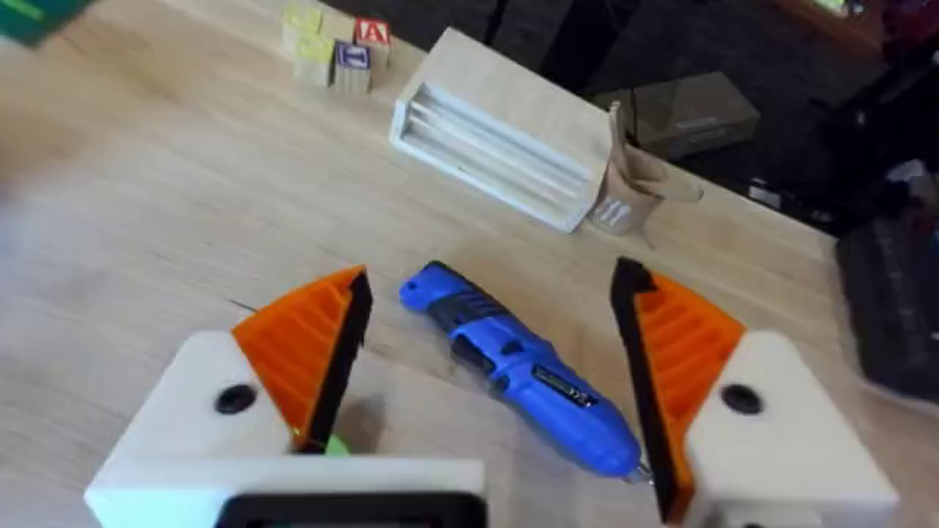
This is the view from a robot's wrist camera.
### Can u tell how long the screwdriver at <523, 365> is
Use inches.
~8.8 inches.

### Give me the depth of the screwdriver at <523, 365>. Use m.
~0.380 meters.

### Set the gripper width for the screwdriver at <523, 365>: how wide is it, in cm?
~5.2 centimeters.

